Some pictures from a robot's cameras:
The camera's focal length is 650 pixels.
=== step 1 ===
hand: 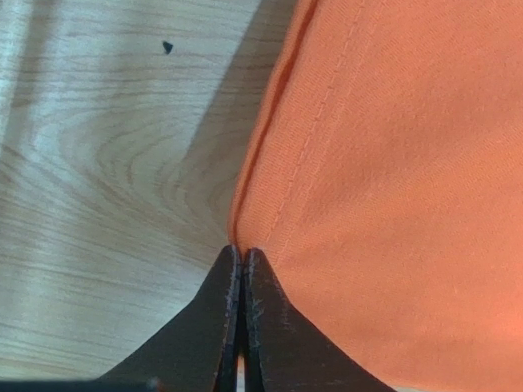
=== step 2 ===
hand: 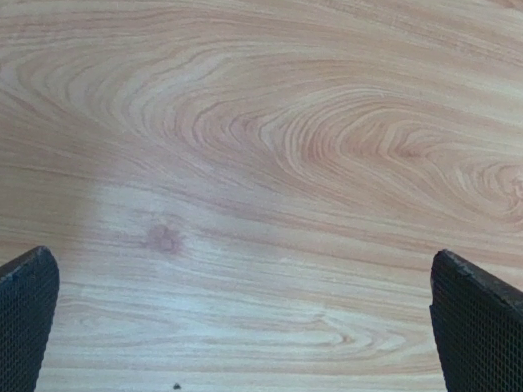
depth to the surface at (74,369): 24.9 cm.
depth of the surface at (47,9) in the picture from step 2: 23.7 cm.
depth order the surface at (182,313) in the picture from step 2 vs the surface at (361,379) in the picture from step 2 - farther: The surface at (361,379) in the picture from step 2.
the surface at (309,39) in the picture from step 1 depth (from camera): 16.1 cm.
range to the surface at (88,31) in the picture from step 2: 24.4 cm.
